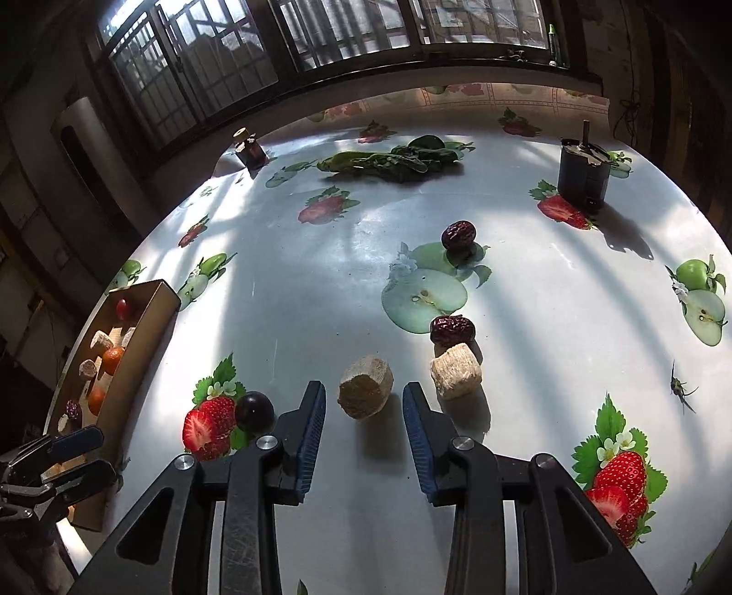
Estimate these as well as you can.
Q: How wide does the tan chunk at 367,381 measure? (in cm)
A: Approx. 2.2cm
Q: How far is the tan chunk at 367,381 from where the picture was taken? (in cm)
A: Approx. 12.1cm
